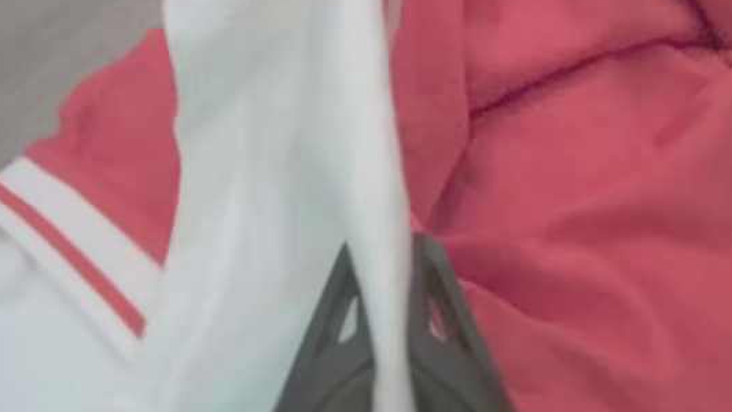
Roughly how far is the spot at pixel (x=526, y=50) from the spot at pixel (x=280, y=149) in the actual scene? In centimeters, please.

5.3 centimetres

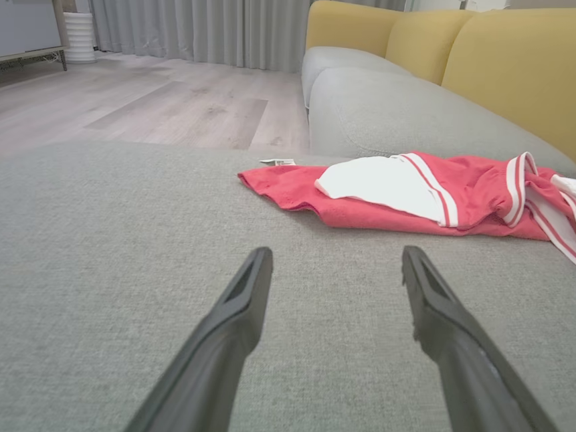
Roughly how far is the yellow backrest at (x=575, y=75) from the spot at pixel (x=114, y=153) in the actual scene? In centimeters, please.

100.5 centimetres

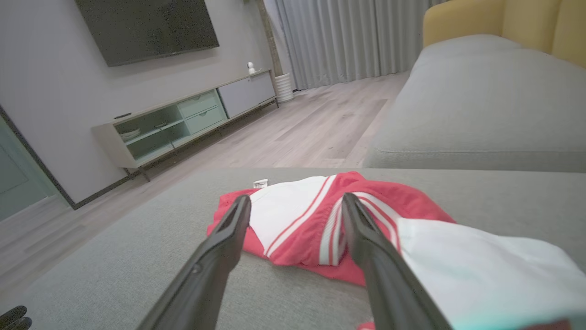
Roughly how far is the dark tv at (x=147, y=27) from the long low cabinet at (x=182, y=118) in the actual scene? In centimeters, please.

85.2 centimetres

